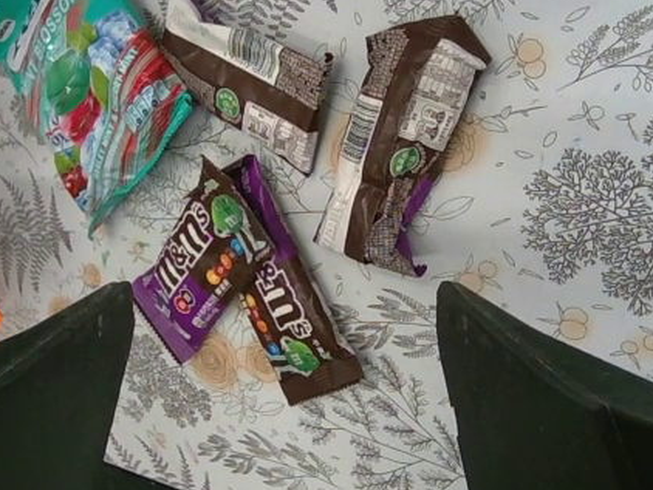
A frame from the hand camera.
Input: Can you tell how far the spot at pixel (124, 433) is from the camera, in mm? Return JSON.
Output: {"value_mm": 453}
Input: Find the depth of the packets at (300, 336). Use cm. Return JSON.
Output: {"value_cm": 32.7}
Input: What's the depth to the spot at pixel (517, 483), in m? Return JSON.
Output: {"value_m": 0.099}
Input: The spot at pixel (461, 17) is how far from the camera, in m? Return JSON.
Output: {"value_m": 0.254}
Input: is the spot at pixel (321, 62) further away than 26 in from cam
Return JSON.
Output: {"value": false}
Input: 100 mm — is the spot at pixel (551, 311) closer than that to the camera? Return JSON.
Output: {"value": false}
